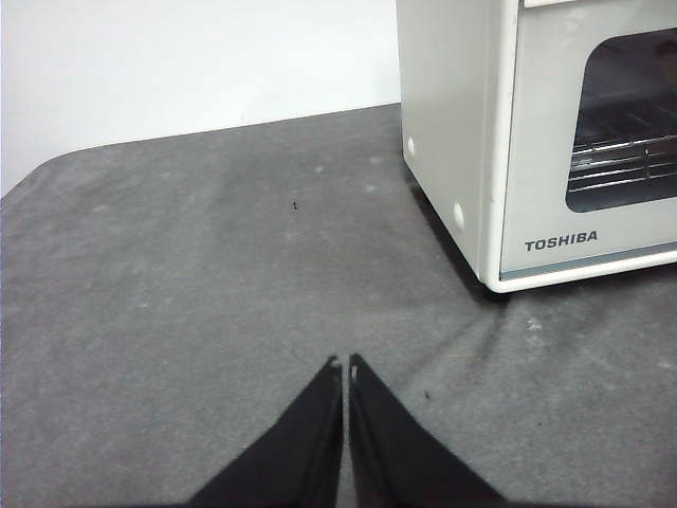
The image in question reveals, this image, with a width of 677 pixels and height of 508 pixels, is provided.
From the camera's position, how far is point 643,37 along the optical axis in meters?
0.214

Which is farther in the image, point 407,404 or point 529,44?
point 407,404

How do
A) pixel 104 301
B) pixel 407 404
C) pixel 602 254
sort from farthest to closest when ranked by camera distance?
pixel 104 301 → pixel 602 254 → pixel 407 404

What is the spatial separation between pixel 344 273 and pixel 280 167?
9.19 inches

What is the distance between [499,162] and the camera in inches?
9.30

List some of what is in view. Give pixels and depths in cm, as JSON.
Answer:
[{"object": "dark mat", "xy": [213, 266], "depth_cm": 39.3}]

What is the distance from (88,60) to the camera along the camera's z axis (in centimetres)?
62.7

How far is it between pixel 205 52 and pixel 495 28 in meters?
0.526

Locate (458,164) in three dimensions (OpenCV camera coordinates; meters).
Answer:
(0.067, -0.054, 0.288)

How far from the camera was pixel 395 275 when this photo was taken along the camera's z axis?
35.2 centimetres

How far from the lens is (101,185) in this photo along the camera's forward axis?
1.879ft

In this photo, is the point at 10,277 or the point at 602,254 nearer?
the point at 602,254

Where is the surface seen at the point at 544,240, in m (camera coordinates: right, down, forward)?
(0.110, -0.008, 0.267)

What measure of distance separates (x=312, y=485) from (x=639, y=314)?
283 millimetres

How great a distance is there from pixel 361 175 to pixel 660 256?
11.57 inches

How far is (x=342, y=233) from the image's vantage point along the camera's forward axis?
41.3 cm

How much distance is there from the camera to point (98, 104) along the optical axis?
25.92 inches

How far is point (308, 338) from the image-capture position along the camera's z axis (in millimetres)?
307
